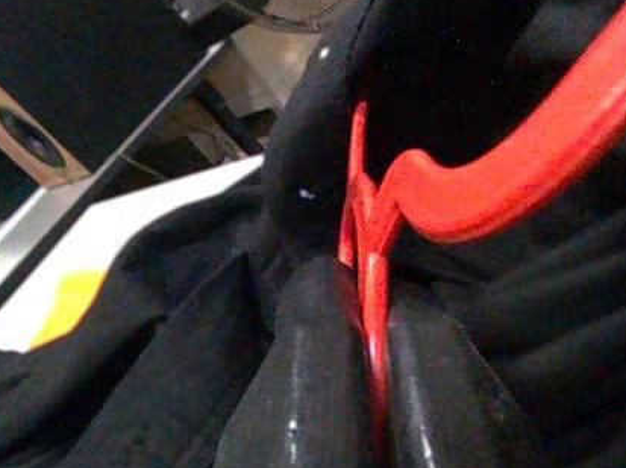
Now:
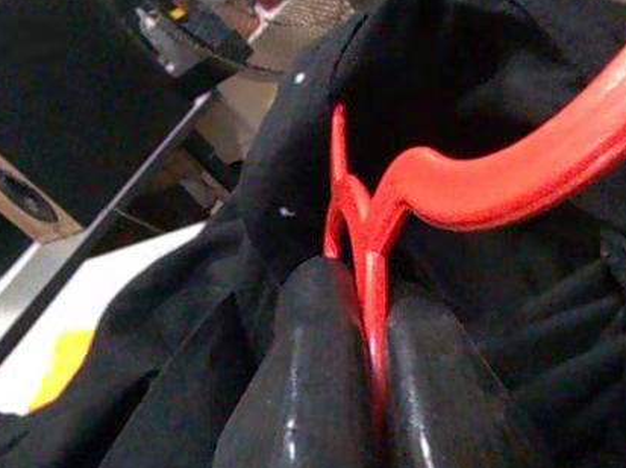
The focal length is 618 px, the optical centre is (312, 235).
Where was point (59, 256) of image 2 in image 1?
[65, 201]
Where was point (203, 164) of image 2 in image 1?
[214, 115]
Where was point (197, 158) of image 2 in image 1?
[208, 109]
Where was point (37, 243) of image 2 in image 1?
[43, 187]
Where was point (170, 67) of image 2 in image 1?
[184, 13]
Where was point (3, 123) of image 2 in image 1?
[11, 62]
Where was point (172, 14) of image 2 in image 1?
out of view
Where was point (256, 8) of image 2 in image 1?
out of view
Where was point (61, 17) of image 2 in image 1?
out of view
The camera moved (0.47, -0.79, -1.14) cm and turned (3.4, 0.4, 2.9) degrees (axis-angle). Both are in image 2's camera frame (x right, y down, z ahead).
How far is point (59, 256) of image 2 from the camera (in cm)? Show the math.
In image 1: (65, 201)
Lens distortion: small
With the camera's turn undone = (65, 201) rotated by (-3.4, -0.4, -2.9) degrees = (60, 250)
Disparity in y = 250 - 256 = -6 px, too small to triangulate
Estimated depth ~ 85.0 cm
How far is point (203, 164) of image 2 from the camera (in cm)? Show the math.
In image 1: (214, 115)
Lens distortion: small
With the camera's turn undone = (214, 115) rotated by (-3.4, -0.4, -2.9) degrees = (206, 158)
Disparity in y = 158 - 164 = -6 px, too small to triangulate
Estimated depth ~ 101.8 cm
